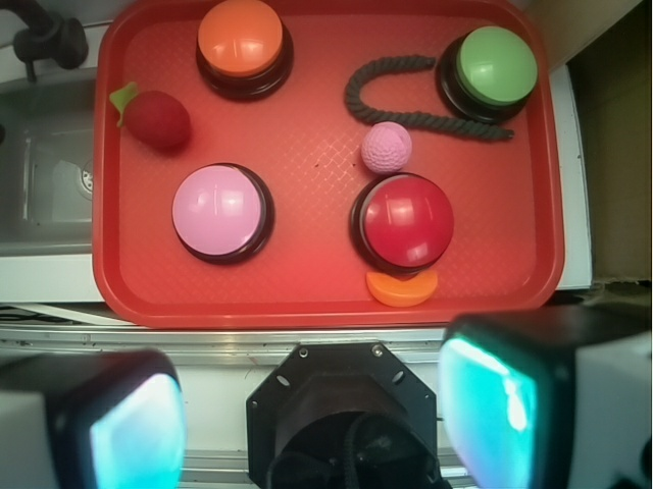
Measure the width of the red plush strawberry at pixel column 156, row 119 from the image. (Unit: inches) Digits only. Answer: 1.7
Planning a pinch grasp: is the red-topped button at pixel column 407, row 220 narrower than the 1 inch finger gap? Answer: No
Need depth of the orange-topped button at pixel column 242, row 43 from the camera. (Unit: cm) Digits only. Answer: 26.3
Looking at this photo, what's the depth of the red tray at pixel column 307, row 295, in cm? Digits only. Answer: 28.9
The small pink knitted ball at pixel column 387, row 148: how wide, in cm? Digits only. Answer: 4.0
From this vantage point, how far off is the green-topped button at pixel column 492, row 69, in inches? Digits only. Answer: 10.4
